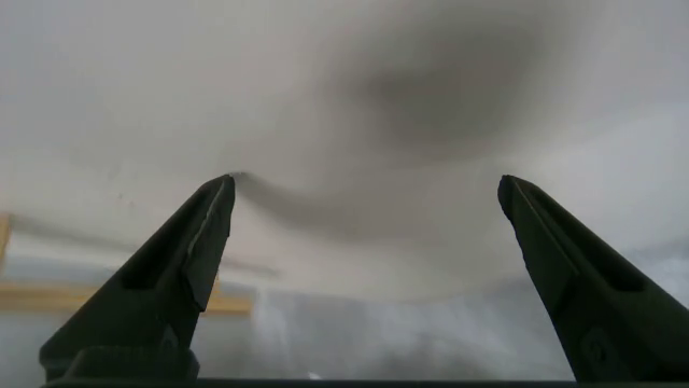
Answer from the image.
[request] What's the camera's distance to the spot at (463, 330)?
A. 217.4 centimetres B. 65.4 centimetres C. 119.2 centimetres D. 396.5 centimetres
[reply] B
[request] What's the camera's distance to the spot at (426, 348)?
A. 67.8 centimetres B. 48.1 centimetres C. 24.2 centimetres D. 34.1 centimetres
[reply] A
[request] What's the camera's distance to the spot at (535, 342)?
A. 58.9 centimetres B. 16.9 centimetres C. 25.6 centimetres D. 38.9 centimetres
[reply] A
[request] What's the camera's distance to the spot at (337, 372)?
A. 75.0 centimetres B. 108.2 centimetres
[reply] A
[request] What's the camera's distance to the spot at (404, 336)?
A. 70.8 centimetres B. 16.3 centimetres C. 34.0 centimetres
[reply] A
